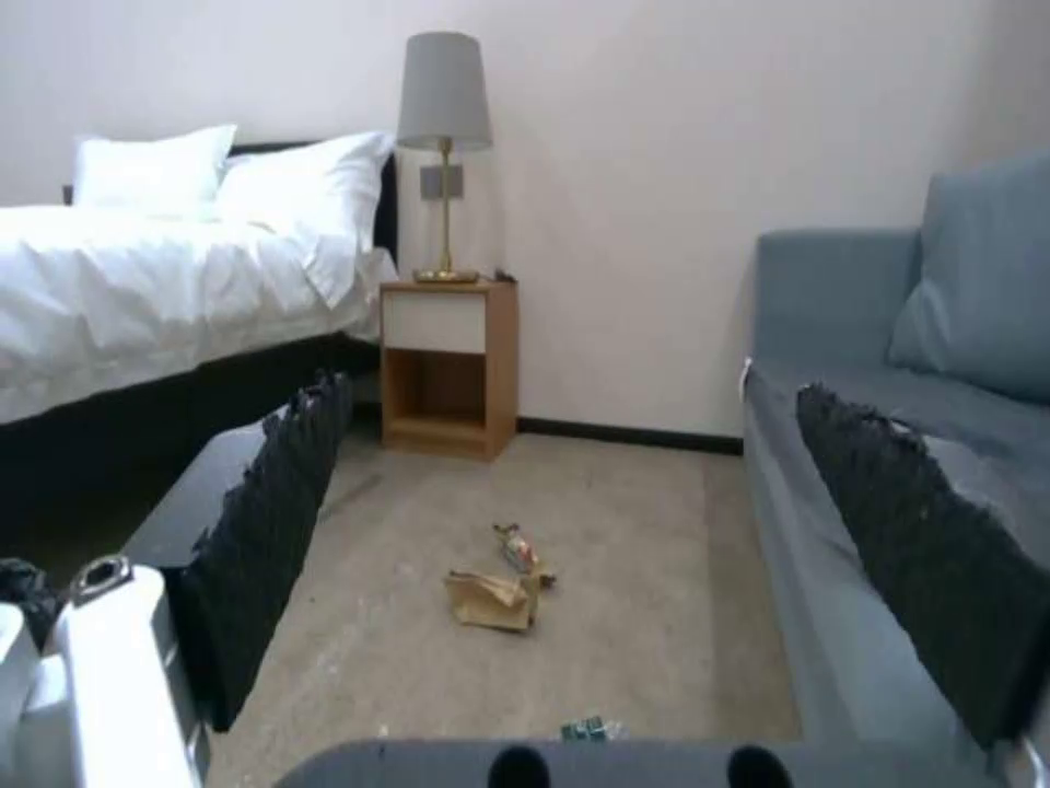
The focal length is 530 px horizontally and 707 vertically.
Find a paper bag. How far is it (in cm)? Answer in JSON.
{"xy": [487, 600], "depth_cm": 101.1}
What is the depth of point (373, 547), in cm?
126.2
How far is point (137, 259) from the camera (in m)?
1.033
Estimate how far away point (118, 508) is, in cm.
123.6
